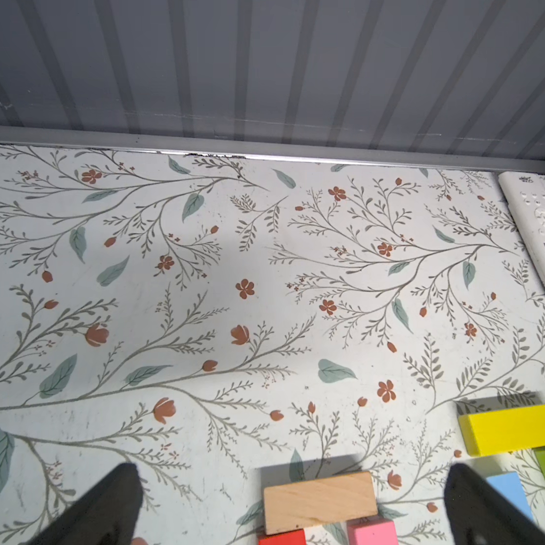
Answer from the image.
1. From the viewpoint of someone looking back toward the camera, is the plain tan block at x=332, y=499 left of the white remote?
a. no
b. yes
a
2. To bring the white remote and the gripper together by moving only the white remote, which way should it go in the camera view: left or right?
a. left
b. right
a
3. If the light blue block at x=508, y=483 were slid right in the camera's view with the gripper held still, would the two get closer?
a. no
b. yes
a
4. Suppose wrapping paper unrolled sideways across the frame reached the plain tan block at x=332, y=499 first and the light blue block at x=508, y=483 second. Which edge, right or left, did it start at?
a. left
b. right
a
